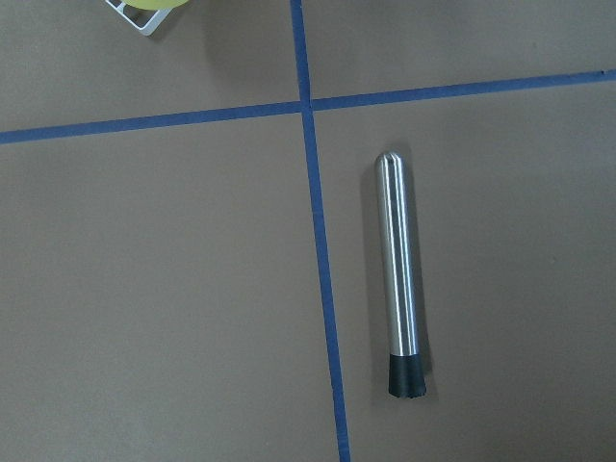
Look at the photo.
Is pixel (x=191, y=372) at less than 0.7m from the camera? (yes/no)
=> yes
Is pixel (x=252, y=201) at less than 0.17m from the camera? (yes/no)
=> no
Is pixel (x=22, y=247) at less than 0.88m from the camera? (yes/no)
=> yes
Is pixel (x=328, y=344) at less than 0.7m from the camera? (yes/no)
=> yes
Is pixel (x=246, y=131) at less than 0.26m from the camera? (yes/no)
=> no
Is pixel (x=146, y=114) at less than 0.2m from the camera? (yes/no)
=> no
